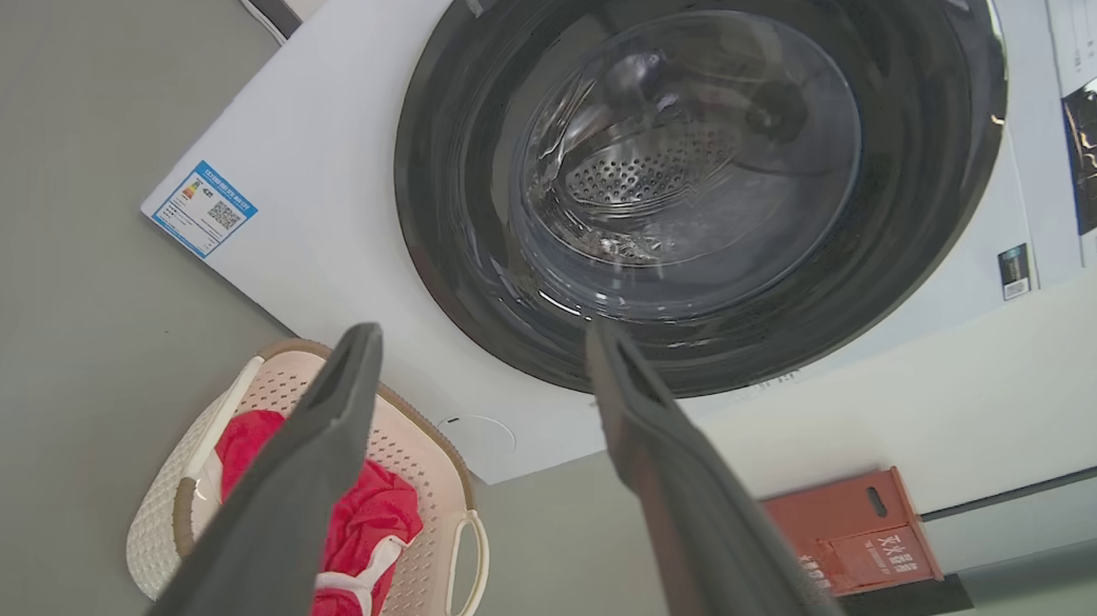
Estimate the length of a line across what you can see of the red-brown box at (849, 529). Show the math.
Real span ≈ 44.3 cm
Edge pixels: (836, 480), (866, 592)
Apparent span = √((866 − 836)² + (592 − 480)²) = 116 px
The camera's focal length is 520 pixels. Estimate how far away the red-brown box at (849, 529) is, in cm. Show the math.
Distance from the camera = focal length × real span ÷ apparent span = 520 × 44.3 ÷ 116 = 198.6 cm
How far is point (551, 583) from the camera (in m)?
0.942
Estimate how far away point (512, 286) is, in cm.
56.9
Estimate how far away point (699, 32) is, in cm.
42.3
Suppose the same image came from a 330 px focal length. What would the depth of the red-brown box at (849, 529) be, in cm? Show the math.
Distance from the camera = focal length × real span ÷ apparent span = 330 × 44.3 ÷ 116 = 126.0 cm
